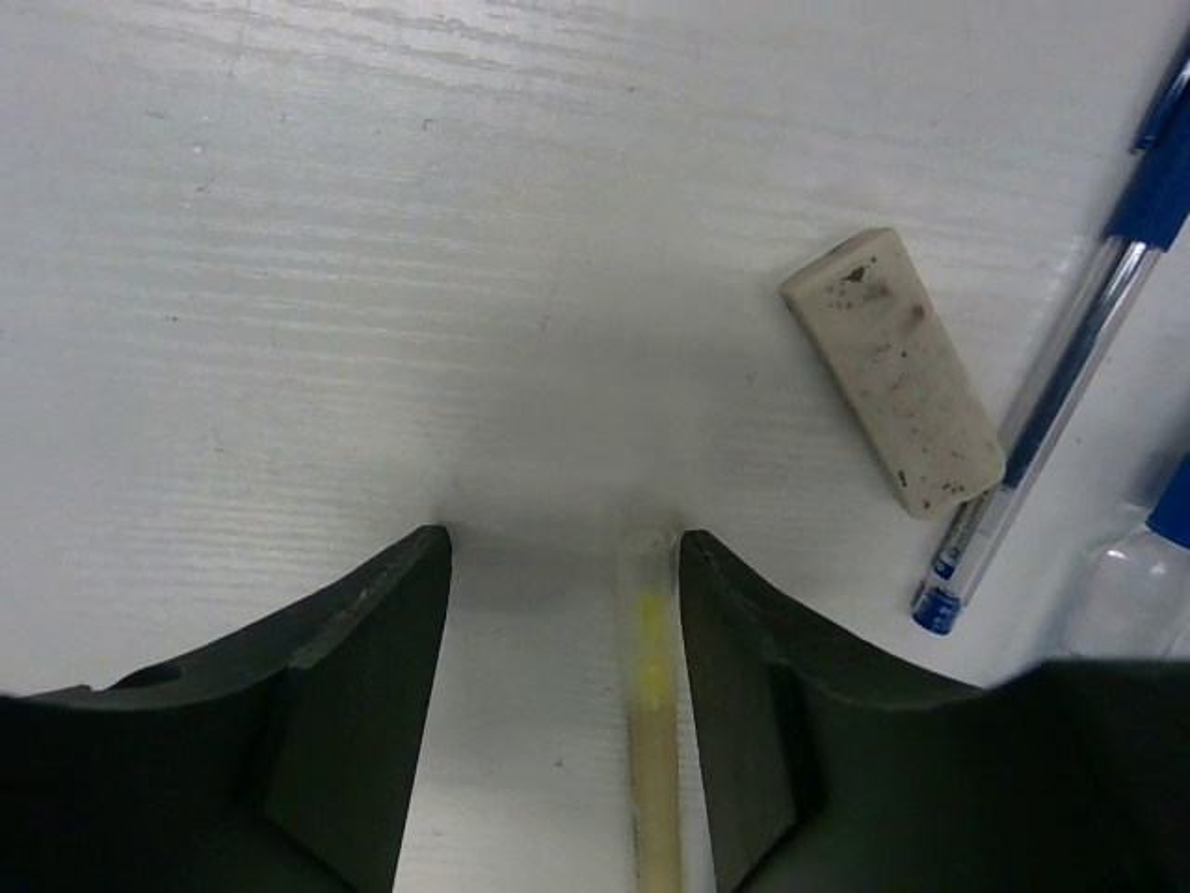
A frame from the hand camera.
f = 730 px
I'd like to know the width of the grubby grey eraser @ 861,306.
~0.021 meters
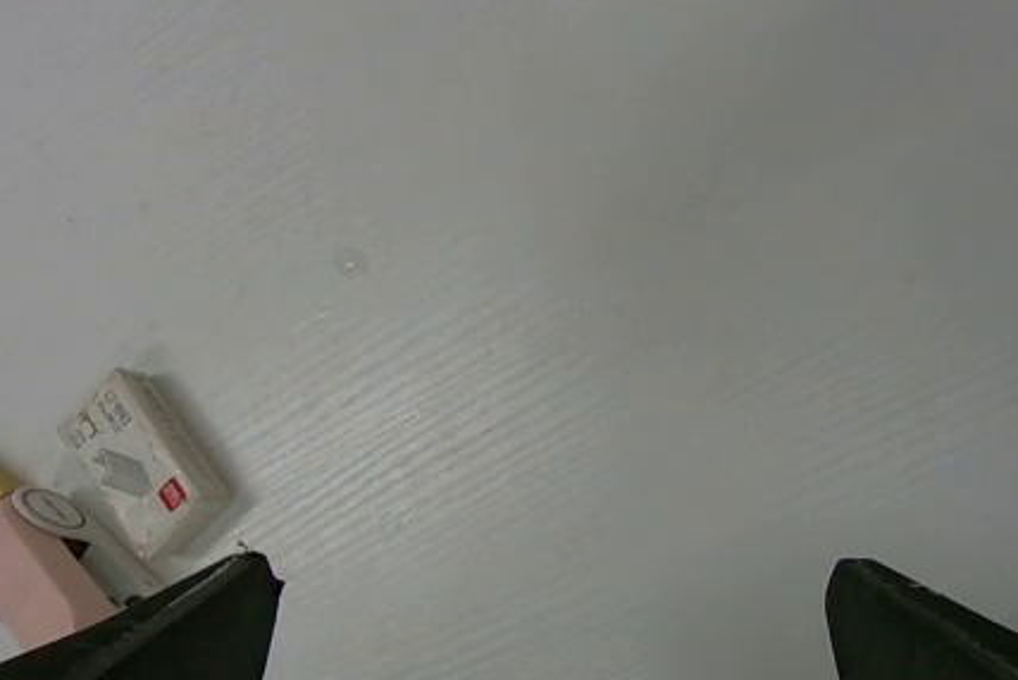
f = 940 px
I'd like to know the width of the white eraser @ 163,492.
~0.032 meters
